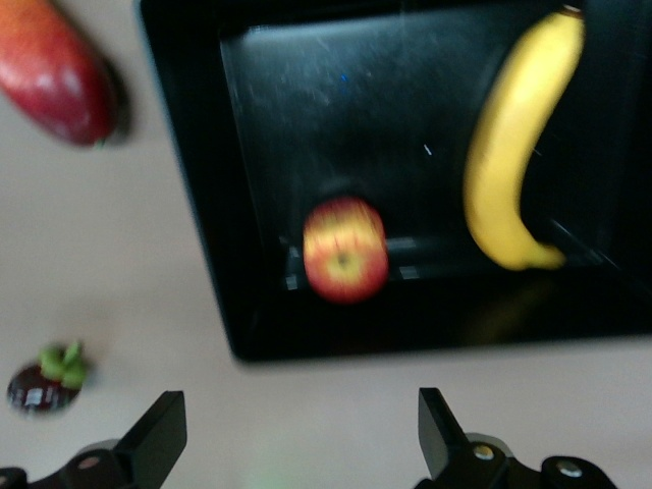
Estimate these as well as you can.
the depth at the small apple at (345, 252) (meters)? 0.284 m
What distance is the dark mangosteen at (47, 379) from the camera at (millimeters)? 381 mm
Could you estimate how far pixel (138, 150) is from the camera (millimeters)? 324 mm
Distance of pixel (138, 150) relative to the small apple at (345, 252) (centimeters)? 19.3 cm
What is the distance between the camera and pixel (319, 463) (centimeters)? 48.0 cm
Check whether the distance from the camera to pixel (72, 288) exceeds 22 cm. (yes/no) yes
